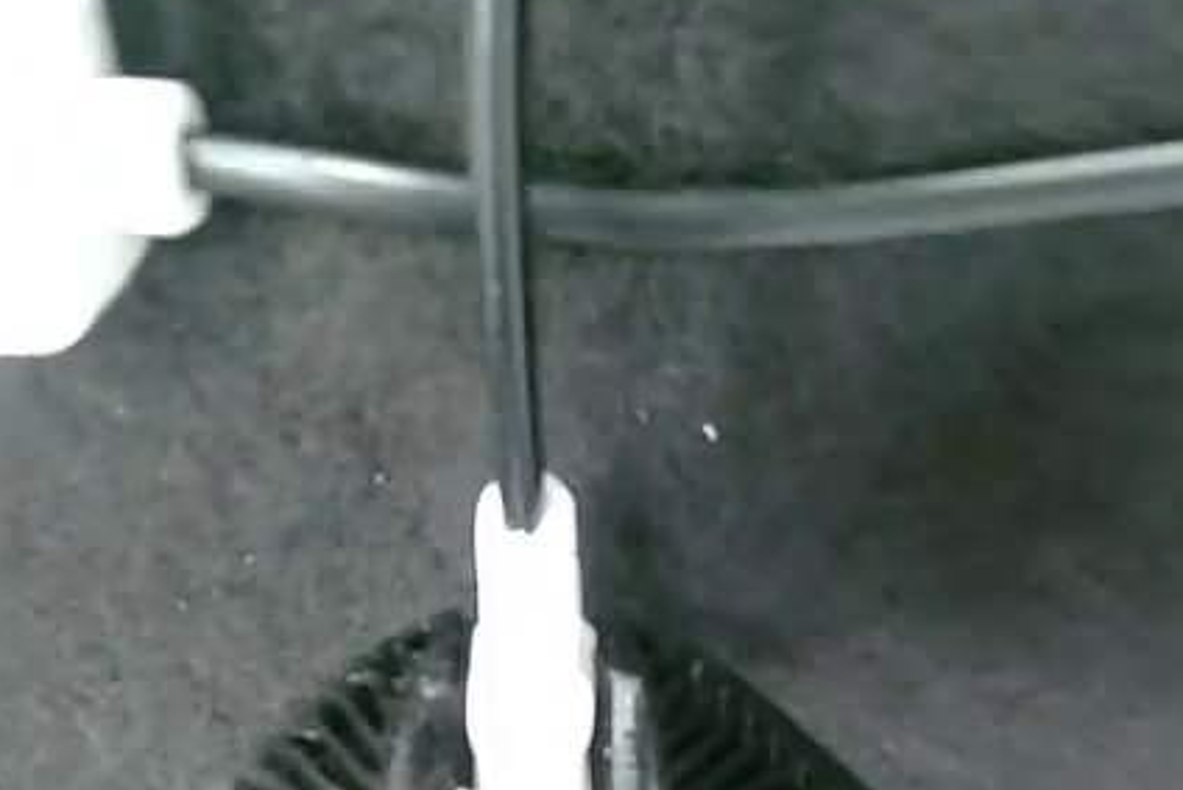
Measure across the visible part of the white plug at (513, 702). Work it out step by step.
Actual size ~ 1.2 cm
Opposite edges: (467, 702), (595, 702)
Apparent size = 595 - 467 = 128 px
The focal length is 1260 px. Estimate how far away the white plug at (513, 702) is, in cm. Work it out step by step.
Depth = focal length * actual size / apparent size = 1260 * 1.2 / 128 = 11.8 cm
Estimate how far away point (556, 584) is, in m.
0.114
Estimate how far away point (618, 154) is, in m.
0.104
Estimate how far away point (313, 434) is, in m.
0.127
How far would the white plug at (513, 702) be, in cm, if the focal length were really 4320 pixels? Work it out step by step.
Depth = focal length * actual size / apparent size = 4320 * 1.2 / 128 = 40.5 cm
